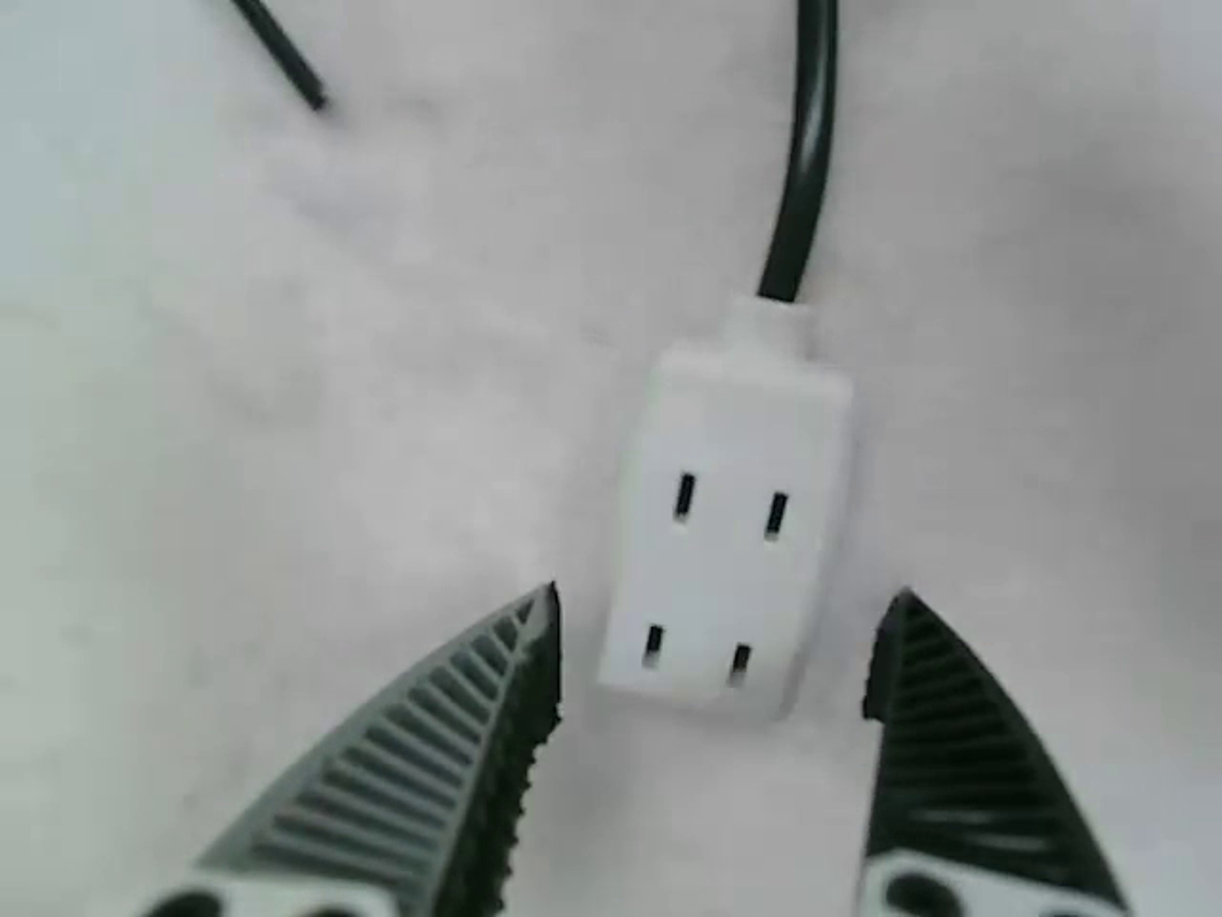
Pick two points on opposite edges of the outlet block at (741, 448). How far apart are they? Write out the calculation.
Real size ≈ 5.7 cm
Edges: (684, 703), (775, 302)
Size in pixels = √((775 - 684)² + (703 - 302)²) = 411 px
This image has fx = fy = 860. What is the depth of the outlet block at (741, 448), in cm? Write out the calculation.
Depth = focal length · real size / size in pixels = 860 · 5.7 / 411 = 11.9 cm
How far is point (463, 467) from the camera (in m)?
0.14
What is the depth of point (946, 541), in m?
0.13
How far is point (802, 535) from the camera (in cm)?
11.4
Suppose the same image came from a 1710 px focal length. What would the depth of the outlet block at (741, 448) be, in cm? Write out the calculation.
Depth = focal length · real size / size in pixels = 1710 · 5.7 / 411 = 23.7 cm
